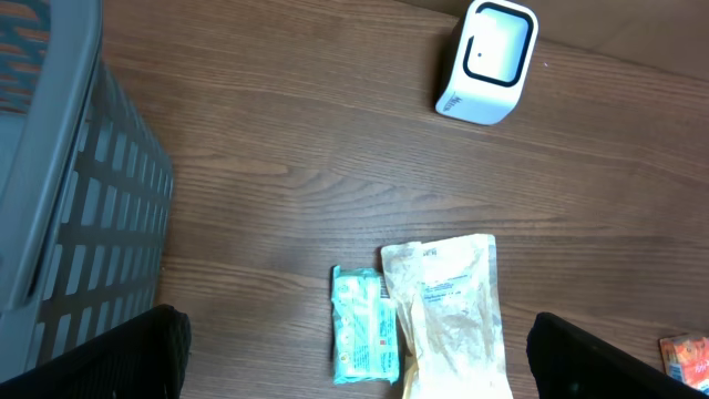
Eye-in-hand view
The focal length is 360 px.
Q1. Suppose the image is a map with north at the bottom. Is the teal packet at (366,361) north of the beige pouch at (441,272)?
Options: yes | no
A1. yes

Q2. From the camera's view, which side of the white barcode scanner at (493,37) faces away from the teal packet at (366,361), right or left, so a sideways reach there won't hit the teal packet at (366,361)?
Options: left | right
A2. right

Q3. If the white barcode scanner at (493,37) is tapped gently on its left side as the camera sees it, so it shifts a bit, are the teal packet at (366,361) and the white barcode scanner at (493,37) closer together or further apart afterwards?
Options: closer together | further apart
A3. further apart

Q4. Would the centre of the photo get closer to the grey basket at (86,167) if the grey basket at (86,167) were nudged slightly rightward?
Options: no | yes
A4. yes

